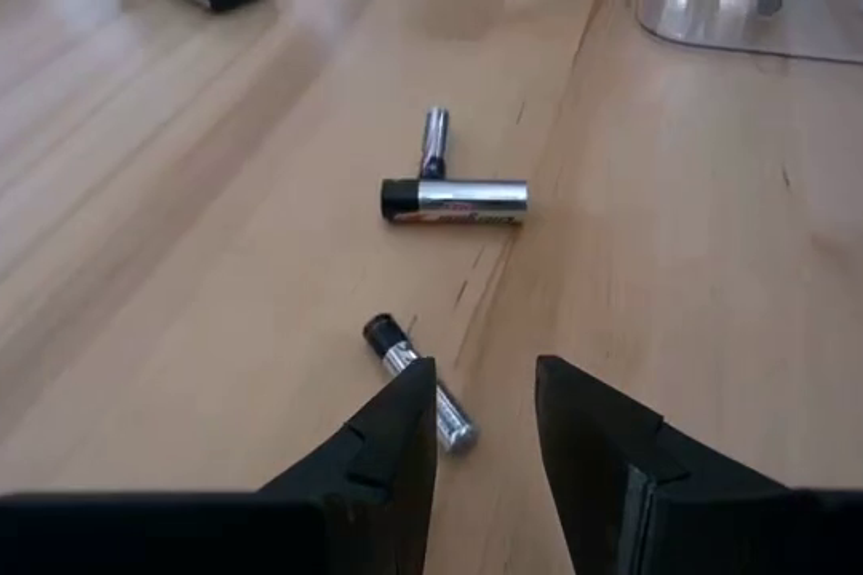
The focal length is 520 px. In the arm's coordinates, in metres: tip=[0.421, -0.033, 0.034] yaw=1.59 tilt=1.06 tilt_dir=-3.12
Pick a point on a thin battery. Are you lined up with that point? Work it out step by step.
Thin battery: pixel (453, 422)
Going straight down, the gripper lands at: (471, 434)
Gap right in the image ≈ -0.005 m
Gap up in the image ≈ 0.003 m
Image right, in the arm's axes = (cos(yaw), sin(yaw)) = (cos(1.59), sin(1.59)) = (-0.019, 1.000)
Image up, in the arm's axes = (-sin(yaw), cos(yaw)) = (-1.000, -0.019)
Move = gap right * image right + gap up * image up = -0.005 * (-0.019, 1.000) + 0.003 * (-1.000, -0.019) = (-0.003, -0.005) m
Goal = tip + move = (0.421, -0.033) + (-0.003, -0.005) = (0.418, -0.038) m
Distance to move = sqrt((-0.003)^2 + (-0.005)^2) = 0.006 m
Lined up (within 0.02 m)? 0.006 < 0.02, so yes
